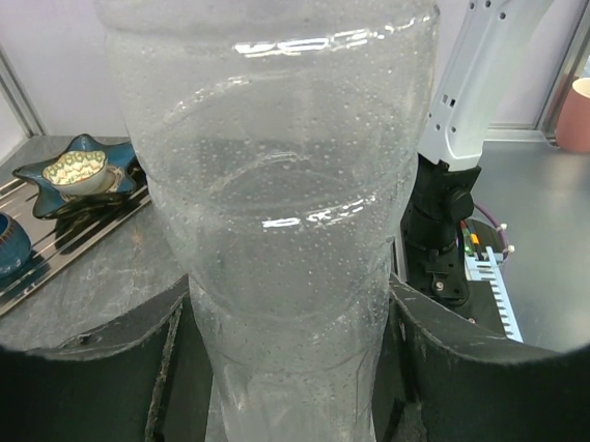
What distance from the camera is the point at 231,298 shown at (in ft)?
0.307

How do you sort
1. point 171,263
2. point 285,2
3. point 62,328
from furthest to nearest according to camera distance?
point 171,263 → point 62,328 → point 285,2

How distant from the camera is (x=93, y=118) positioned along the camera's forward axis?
0.827 m

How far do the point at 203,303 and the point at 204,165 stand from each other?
38mm

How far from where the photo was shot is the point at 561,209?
0.593 meters

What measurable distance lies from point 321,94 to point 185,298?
0.202ft

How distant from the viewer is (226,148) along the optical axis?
79 mm

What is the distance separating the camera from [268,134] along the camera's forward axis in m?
0.078

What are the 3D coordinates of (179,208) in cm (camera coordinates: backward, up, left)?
(-8.8, 0.3, 2.5)

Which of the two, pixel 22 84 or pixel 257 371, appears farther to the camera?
pixel 22 84

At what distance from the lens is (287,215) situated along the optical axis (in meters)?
0.083

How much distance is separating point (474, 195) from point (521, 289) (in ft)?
0.590

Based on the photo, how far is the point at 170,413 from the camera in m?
0.088

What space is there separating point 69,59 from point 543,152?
34.28 inches

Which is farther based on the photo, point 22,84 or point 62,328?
point 22,84

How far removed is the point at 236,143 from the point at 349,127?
22 mm

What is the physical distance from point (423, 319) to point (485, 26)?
0.362 metres

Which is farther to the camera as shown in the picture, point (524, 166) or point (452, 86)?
point (524, 166)

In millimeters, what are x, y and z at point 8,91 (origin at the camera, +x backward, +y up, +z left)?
(-784, 254, 560)

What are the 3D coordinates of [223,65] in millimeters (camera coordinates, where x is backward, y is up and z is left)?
(-74, 29, 13)

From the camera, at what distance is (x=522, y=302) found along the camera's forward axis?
483 mm

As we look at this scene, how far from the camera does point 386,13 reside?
2.97 inches

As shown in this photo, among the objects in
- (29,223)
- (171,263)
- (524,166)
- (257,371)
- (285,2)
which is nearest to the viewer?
(285,2)
